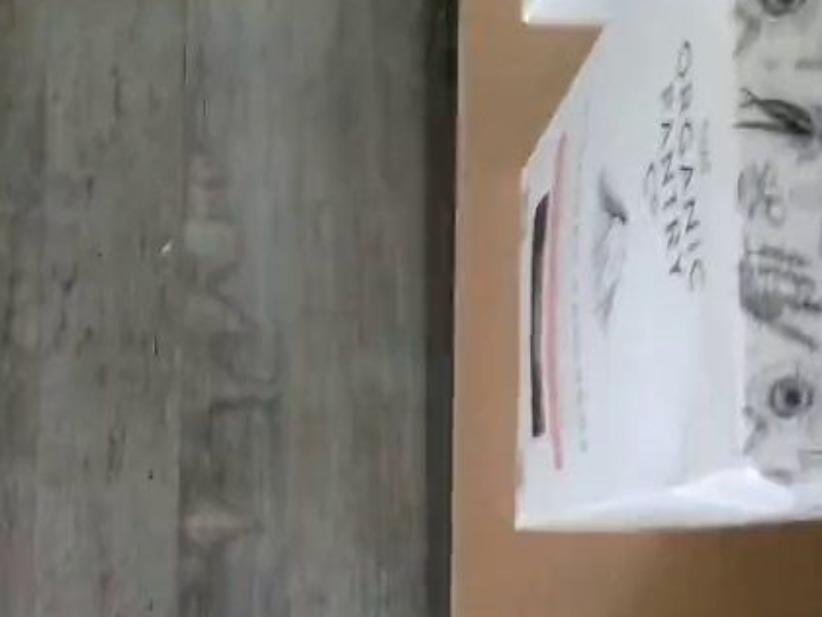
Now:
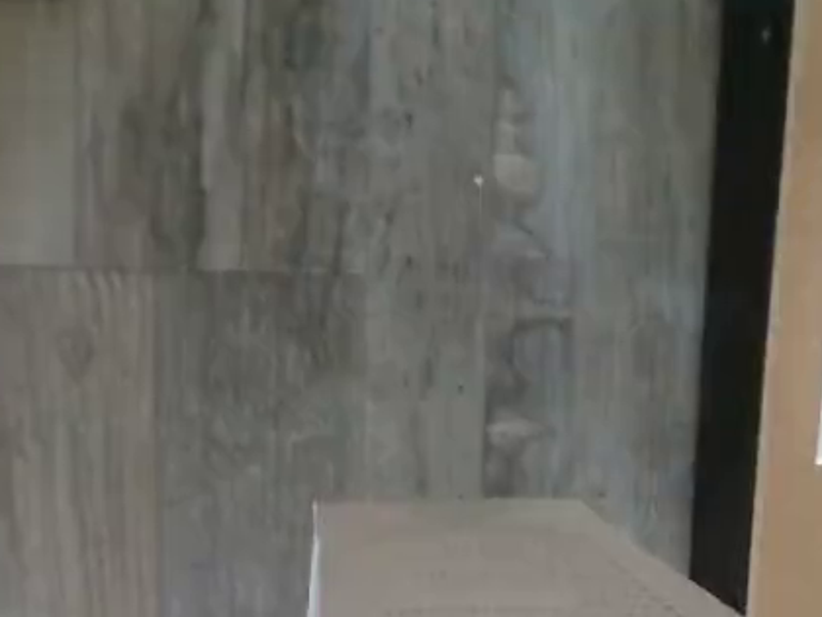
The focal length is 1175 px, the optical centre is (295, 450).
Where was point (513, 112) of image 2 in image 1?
[205, 177]
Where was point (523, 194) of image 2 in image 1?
[219, 262]
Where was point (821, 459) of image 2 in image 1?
[519, 519]
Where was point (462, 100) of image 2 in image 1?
[147, 165]
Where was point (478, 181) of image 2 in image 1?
[167, 248]
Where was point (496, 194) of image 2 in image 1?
[187, 262]
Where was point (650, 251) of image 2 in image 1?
[364, 323]
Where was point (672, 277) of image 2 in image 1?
[390, 351]
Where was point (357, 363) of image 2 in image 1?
[28, 446]
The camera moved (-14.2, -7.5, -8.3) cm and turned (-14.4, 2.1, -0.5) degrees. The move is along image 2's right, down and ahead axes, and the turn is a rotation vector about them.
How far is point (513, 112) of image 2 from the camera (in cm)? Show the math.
Match in image 1: (205, 177)
Lens distortion: small
With the camera's turn undone = (205, 177) rotated by (14.4, -2.1, 0.5) degrees = (154, -164)
Parallax in x = 154 - 513 = -359 px
Pixels from centre = 154 - 295 = -141 px
Depth = (focal length * move right - pixels from centre * move ahead) / parallax = (1175 * (-14.2) - (-141) * (-8.3)) / (-359) = (-16685 - 1170.3) / (-359) = -17855.3 / (-359) = 49.7 cm
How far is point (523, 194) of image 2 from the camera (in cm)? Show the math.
Match in image 1: (219, 262)
Lens distortion: small
With the camera's turn undone = (219, 262) rotated by (14.4, -2.1, 0.5) degrees = (171, -63)
Parallax in x = 171 - 523 = -352 px
Pixels from centre = 171 - 295 = -124 px
Depth = (focal length * move right - pixels from centre * move ahead) / parallax = (1175 * (-14.2) - (-124) * (-8.3)) / (-352) = (-16685 - 1029.2) / (-352) = -17714.2 / (-352) = 50.3 cm
